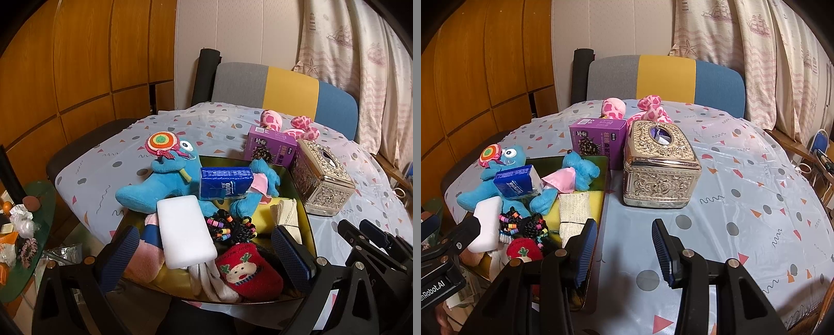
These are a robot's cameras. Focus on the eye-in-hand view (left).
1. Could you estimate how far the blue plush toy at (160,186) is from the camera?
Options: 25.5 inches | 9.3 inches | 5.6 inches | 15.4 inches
9.3 inches
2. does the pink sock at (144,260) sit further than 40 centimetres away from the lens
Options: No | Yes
No
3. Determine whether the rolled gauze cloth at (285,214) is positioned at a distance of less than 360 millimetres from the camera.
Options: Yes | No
Yes
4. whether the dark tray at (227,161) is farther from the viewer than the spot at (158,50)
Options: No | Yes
No
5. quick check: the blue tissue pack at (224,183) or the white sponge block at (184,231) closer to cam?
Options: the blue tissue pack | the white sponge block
the white sponge block
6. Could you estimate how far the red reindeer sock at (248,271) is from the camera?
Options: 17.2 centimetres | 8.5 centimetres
17.2 centimetres
